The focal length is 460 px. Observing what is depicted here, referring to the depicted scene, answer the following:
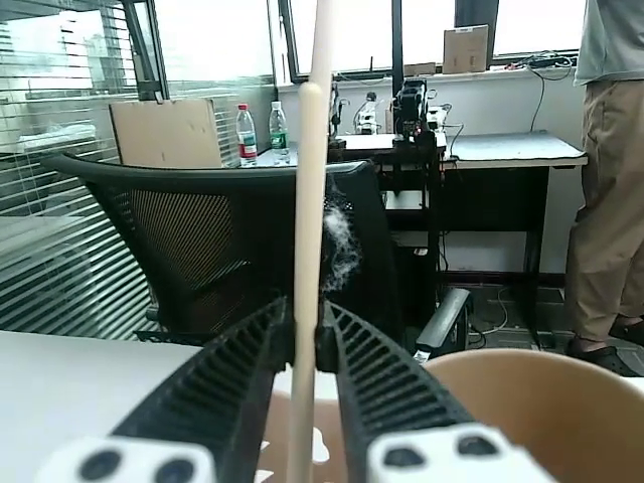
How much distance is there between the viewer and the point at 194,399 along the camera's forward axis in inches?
3.52

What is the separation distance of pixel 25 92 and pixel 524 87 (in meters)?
1.674

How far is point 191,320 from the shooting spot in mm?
717

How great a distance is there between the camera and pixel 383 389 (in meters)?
0.092

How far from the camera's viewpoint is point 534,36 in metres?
1.887

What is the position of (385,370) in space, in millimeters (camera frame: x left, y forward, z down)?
(-15, 97, 29)

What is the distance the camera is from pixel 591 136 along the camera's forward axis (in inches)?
51.18

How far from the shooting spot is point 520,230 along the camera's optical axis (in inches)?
70.75

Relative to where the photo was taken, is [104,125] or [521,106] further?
[521,106]

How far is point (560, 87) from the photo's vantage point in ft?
5.761

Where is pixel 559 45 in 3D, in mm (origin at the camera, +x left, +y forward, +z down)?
(-994, 1871, -773)

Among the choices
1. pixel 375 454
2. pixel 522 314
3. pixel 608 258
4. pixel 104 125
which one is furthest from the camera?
pixel 522 314

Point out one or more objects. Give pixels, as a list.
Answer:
- cup [523,404]

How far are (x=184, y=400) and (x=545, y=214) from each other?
6.577 ft

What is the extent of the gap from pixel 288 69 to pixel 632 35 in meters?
1.262

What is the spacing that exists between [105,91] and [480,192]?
1.314 meters

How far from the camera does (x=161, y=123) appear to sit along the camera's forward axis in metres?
1.128

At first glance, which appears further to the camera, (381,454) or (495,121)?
(495,121)
